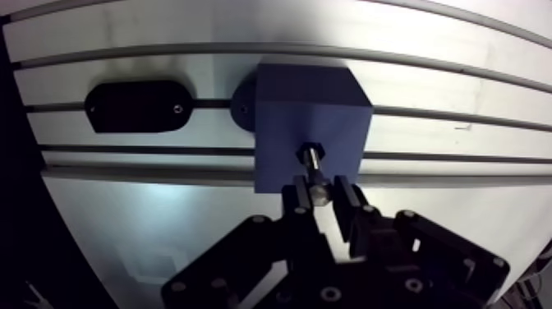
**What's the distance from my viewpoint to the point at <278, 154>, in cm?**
21.0 centimetres

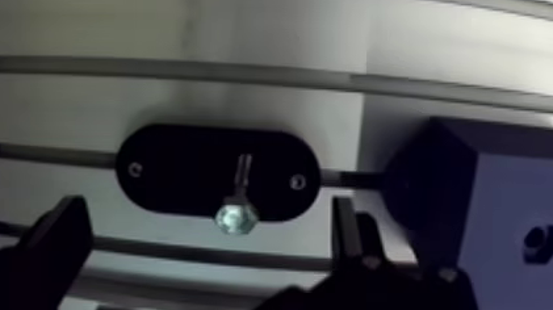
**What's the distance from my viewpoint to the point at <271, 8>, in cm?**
23.4 centimetres

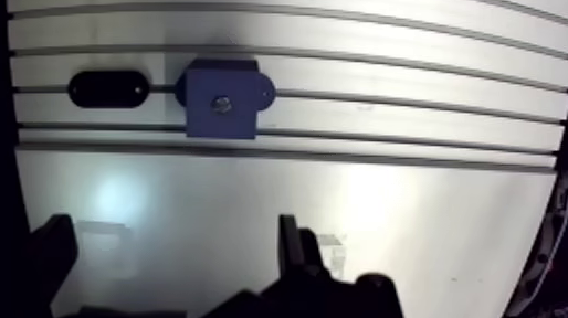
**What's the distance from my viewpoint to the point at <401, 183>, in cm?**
55.0 centimetres

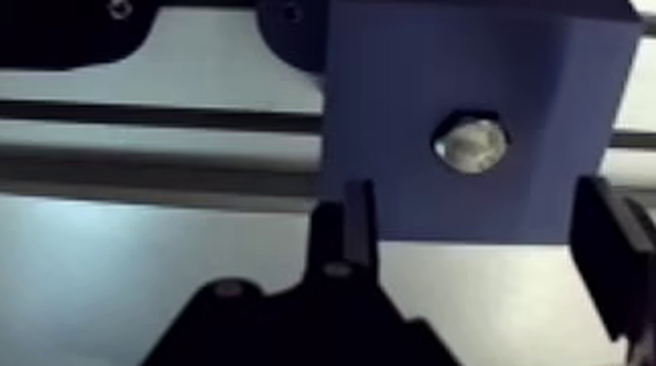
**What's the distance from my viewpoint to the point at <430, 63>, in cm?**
17.9 centimetres

